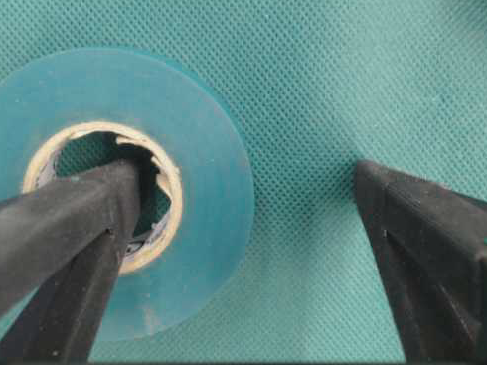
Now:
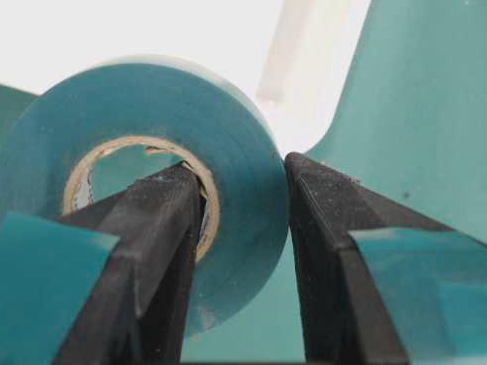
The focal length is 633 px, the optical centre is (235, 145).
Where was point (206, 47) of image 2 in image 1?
out of view
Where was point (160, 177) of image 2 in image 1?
on the gripper
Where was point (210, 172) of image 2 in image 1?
moved
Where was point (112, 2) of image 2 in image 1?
out of view
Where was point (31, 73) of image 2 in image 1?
out of view
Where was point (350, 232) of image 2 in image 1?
on the gripper
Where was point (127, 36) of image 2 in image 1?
out of view
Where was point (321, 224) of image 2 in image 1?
on the gripper
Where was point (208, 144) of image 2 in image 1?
moved
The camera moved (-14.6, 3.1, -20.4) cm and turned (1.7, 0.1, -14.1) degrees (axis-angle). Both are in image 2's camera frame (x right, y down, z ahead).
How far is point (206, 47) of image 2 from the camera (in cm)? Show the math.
Same point in image 1: out of view, so can't triangulate
Estimated depth ≈ 35.9 cm
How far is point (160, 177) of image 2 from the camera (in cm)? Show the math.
Same point in image 1: it moves with the camera, so can't triangulate
Estimated depth ≈ 14.0 cm
